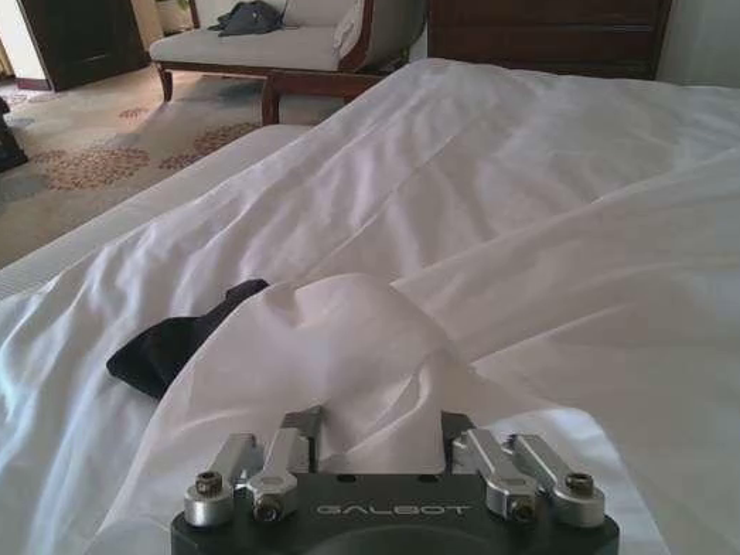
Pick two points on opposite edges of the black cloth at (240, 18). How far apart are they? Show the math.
True span ≈ 44.6 cm
Edges: (217, 20), (281, 15)
Span in the image = √((281 − 217)² + (20 − 15)²) = 64 px
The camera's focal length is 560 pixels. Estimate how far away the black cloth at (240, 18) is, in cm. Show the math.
Distance from the camera = focal length × true span / span in the image = 560 × 44.6 / 64 = 390.2 cm
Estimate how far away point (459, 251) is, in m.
0.747
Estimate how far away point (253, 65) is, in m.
3.337
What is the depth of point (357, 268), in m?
0.726
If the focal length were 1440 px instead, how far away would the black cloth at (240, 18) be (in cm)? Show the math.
Distance from the camera = focal length × true span / span in the image = 1440 × 44.6 / 64 = 1003.5 cm
